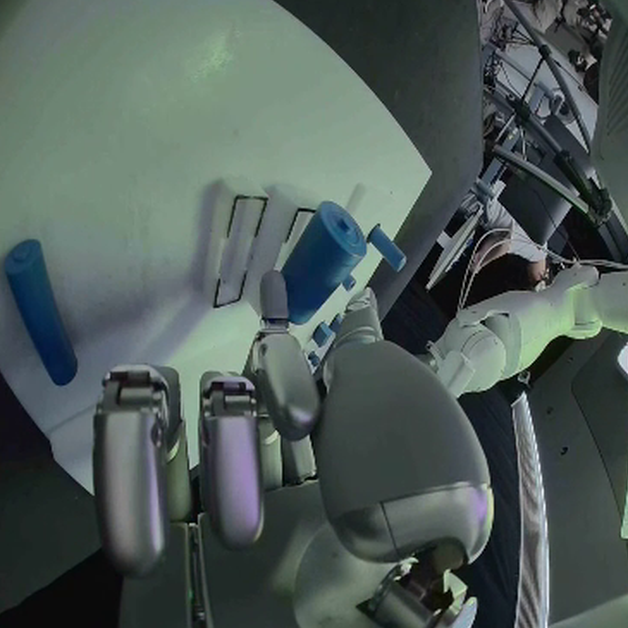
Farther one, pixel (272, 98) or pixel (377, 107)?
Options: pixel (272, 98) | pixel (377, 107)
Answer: pixel (377, 107)
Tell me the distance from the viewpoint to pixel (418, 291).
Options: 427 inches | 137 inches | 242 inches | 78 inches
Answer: 78 inches
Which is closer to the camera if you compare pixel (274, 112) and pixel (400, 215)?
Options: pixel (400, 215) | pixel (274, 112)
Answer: pixel (274, 112)
